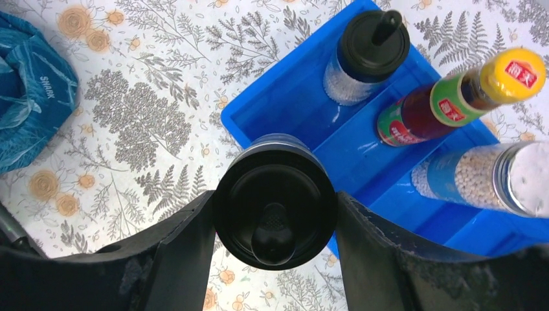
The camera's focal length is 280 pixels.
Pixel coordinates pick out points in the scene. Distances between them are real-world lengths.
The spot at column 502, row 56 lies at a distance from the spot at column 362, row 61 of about 10.7 cm.
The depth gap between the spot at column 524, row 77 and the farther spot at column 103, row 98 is 20.2 cm.
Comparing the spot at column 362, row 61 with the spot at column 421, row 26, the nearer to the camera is the spot at column 362, row 61.
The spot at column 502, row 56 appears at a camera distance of 16.9 cm.
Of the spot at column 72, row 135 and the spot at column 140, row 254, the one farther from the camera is the spot at column 72, row 135.
